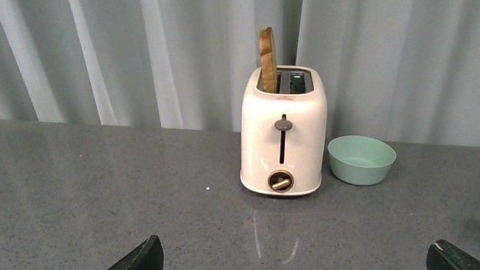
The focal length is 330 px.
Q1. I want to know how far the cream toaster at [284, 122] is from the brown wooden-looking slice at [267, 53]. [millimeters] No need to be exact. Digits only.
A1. 126

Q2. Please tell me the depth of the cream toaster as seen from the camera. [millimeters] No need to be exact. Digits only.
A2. 452

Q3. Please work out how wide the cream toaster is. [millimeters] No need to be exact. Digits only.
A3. 124

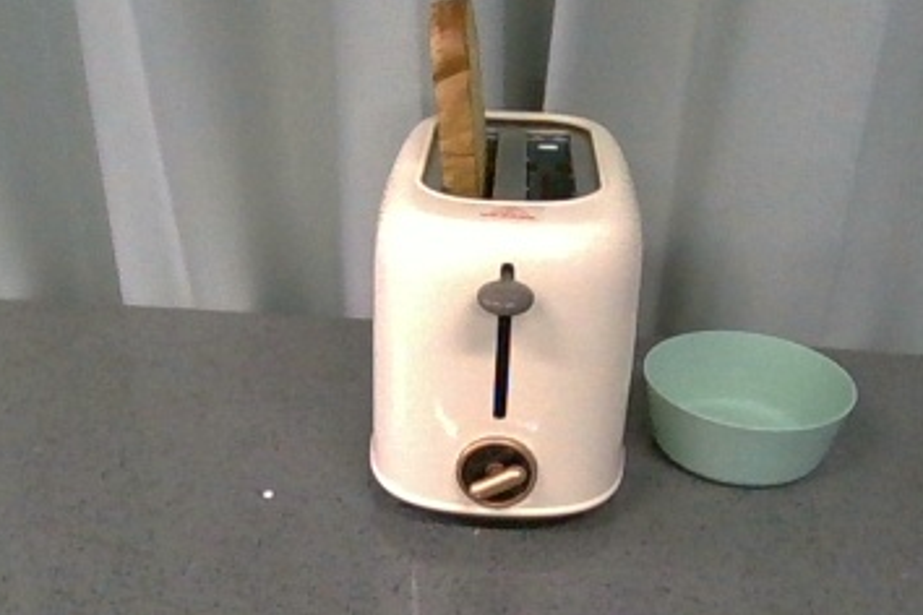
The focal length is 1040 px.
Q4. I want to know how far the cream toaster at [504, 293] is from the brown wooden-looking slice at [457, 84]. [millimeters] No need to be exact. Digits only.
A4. 128

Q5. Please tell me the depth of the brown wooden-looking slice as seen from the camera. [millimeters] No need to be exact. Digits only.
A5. 505

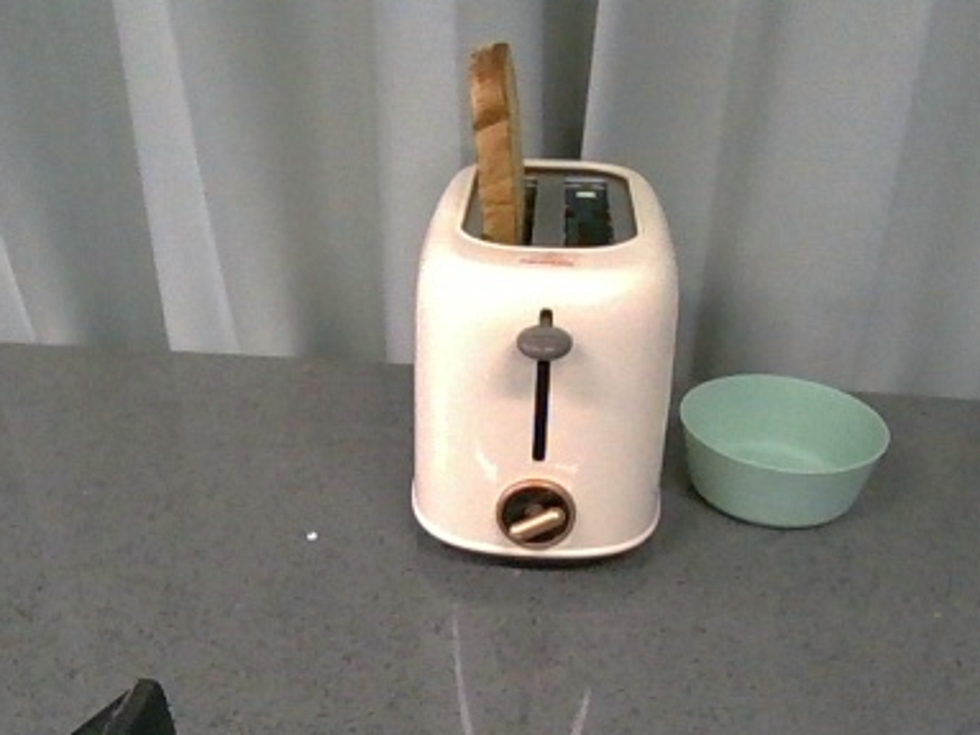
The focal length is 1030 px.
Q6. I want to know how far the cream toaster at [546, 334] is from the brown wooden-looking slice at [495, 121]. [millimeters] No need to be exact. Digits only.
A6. 127

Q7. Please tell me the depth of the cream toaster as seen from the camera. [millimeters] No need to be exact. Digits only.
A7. 451

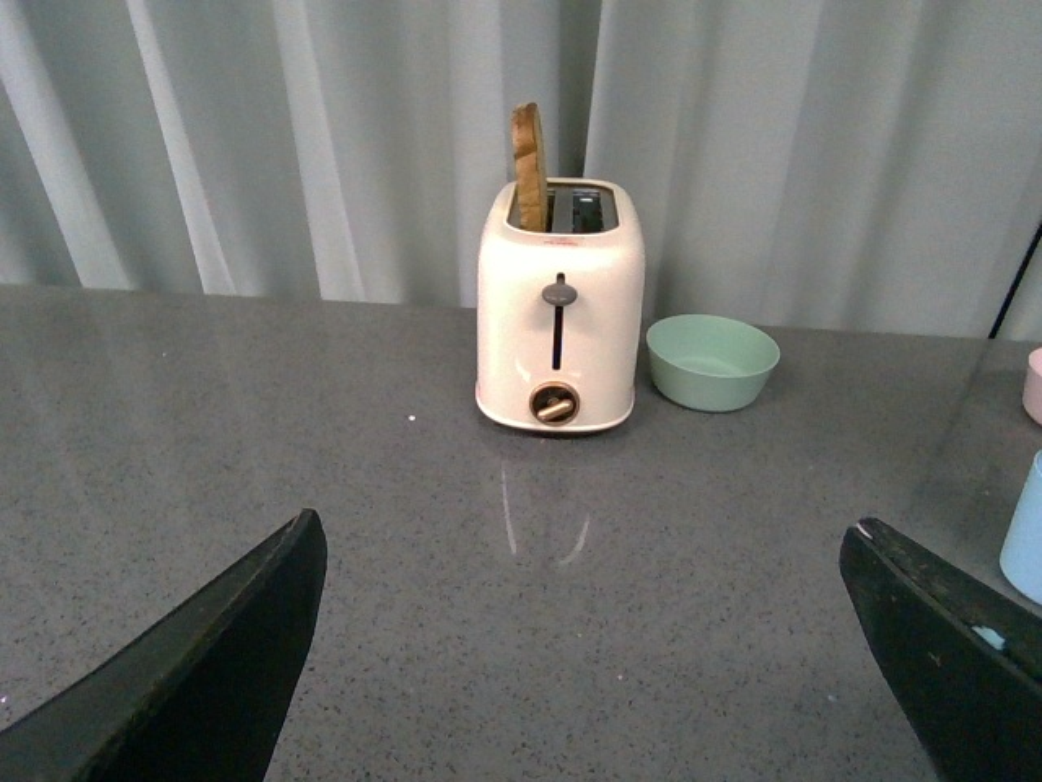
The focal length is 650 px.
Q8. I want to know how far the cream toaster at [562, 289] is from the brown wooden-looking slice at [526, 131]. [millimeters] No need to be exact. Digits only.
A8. 141

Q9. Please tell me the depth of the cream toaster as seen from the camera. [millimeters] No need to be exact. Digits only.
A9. 451

